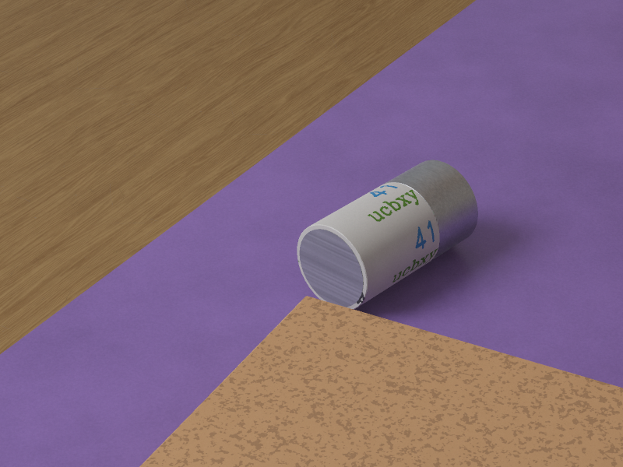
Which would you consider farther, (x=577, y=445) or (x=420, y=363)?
(x=420, y=363)

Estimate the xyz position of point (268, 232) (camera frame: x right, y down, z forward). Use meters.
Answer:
(-0.013, 0.000, 0.478)

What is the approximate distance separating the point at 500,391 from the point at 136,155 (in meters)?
1.638

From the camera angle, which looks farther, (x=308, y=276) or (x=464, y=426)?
(x=308, y=276)

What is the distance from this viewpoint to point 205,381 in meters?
0.414

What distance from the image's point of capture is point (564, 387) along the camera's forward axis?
1.223 ft

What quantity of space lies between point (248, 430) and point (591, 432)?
77 mm

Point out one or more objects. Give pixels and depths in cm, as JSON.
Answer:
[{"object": "battery", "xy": [387, 233], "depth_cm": 43.5}]

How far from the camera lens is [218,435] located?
358mm

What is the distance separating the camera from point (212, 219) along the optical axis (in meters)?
0.485

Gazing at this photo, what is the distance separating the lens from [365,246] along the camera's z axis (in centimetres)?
42.9

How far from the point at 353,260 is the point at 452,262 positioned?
0.150 ft

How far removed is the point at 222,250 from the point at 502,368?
4.68 inches

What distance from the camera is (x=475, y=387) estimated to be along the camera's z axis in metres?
0.373

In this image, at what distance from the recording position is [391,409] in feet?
1.200

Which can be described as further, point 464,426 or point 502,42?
point 502,42

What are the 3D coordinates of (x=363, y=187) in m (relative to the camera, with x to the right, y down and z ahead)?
(0.016, -0.014, 0.501)

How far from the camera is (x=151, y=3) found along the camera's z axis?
2395 millimetres
